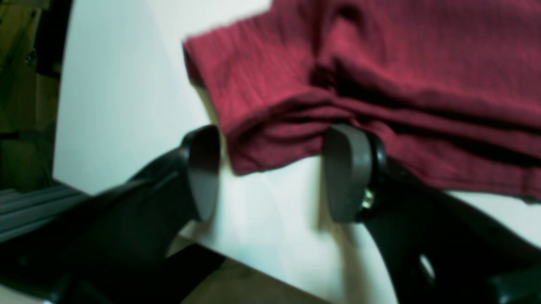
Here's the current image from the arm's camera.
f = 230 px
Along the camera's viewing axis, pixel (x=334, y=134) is 10 centimeters out.
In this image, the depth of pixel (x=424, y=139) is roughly 11 centimeters.
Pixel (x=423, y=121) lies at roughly 10 centimeters from the camera.
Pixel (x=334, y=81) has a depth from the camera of 11 centimeters.
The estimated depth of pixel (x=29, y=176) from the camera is 118 centimeters.
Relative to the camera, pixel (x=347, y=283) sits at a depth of 12 centimeters.
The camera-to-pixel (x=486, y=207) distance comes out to 10 centimeters.
